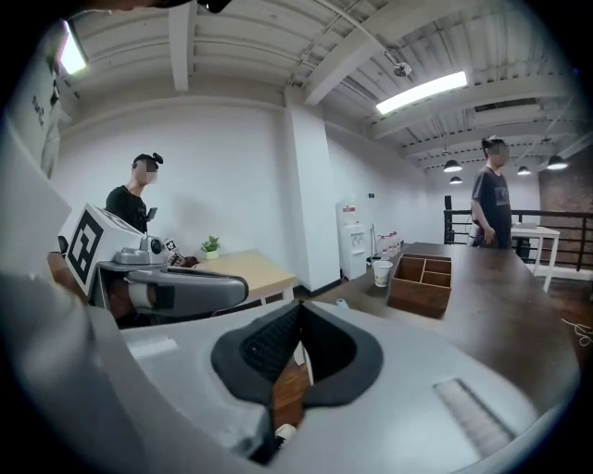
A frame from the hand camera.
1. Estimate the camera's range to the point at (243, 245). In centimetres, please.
148.8 cm
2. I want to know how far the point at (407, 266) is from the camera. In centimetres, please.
44.7 cm
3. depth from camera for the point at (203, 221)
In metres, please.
1.264 m
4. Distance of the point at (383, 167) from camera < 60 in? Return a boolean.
false
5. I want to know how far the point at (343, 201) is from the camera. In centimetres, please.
201.9 cm
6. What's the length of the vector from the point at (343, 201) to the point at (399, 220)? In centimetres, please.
226.8 cm
